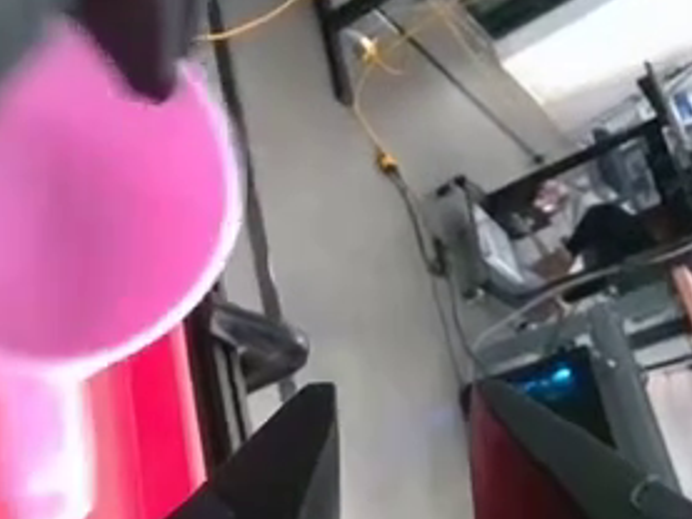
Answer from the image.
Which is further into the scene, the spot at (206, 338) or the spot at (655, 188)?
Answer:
The spot at (655, 188).
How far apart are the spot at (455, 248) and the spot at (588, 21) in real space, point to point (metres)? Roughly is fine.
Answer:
About 2.1 metres.
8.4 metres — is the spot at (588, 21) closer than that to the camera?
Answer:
Yes.
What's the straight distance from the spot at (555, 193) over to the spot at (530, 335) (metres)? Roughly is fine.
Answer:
About 0.8 metres.
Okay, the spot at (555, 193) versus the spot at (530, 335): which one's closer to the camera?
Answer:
The spot at (530, 335).
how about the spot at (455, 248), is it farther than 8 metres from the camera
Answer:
No.
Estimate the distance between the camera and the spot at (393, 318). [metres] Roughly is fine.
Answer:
About 2.7 metres.
